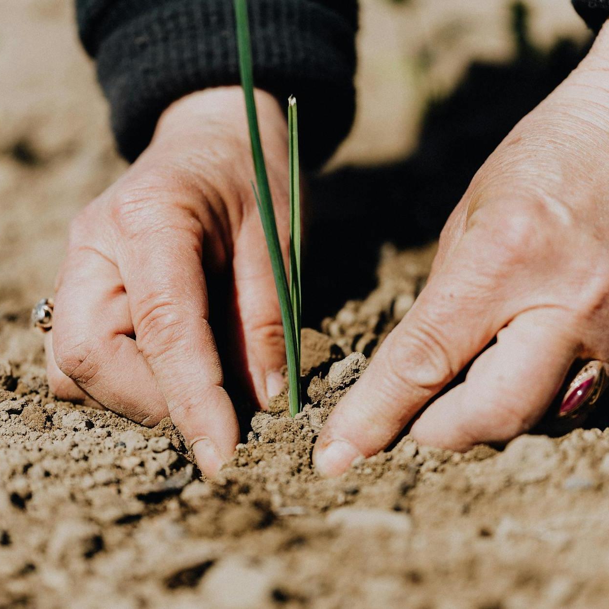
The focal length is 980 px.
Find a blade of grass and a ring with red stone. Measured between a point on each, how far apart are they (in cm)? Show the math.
Blade of grass: pixel (294, 216), depth ~ 27.9 cm
Ring with red stone: pixel (582, 390), depth ~ 25.6 cm
Gap across the image ~ 8.9 cm
Depth gap = 27.9 - 25.6 = 2.3 cm
Distance = sqrt(gap across the image**2 + depth gap**2) = sqrt(8.9**2 + 2.3**2) = 9.2 cm
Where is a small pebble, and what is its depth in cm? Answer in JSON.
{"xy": [370, 519], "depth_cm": 23.2}
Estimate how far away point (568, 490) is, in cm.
23.7
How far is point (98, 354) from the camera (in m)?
0.290
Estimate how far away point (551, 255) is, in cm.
25.3
